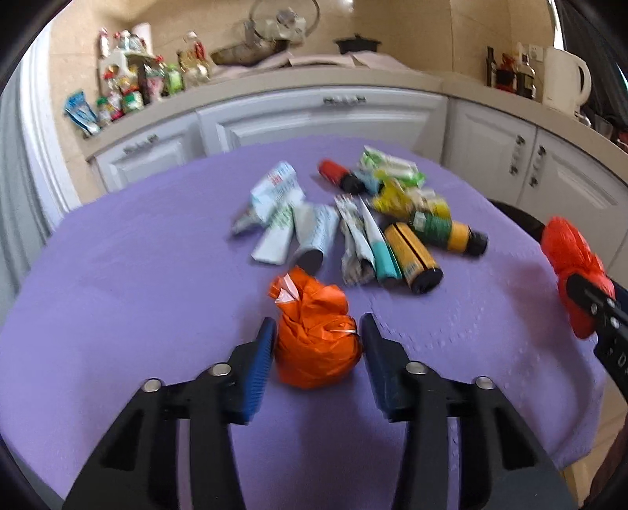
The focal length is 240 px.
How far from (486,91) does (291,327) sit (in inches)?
31.02

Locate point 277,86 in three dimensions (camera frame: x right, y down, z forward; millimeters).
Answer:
(-106, -471, 508)

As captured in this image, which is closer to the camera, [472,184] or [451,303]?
[451,303]

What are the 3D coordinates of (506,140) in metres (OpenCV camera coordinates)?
(0.537, -0.351, 0.456)

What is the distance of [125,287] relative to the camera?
0.545ft

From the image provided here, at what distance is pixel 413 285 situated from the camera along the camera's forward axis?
0.139 metres

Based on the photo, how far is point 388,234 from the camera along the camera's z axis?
167 millimetres

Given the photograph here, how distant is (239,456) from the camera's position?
0.082m

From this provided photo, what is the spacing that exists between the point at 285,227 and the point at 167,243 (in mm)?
126

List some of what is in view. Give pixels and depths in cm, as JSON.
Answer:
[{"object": "purple cloth-covered table", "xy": [117, 282], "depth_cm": 17.1}]

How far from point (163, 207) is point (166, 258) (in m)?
0.131

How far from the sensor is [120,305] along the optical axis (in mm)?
151

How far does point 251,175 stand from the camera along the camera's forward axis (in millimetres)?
316

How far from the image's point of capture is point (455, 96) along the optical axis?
1.854 ft

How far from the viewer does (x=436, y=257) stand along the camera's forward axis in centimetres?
16.9

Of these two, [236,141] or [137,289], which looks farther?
[236,141]

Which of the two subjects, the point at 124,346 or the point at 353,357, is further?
the point at 124,346

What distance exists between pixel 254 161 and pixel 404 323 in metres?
0.340
